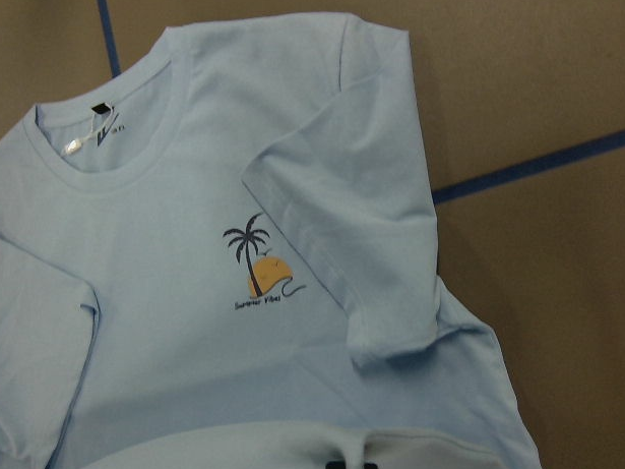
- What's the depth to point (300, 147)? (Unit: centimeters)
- Its depth is about 35 cm.
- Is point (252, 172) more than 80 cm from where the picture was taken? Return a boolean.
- false
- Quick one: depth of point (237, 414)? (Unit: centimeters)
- Roughly 36 cm from the viewpoint.
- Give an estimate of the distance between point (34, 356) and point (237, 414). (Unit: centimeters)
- approx 21 cm
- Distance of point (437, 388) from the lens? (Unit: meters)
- It's roughly 0.31 m from the lens.
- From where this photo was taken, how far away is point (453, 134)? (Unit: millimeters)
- Maybe 324 mm.
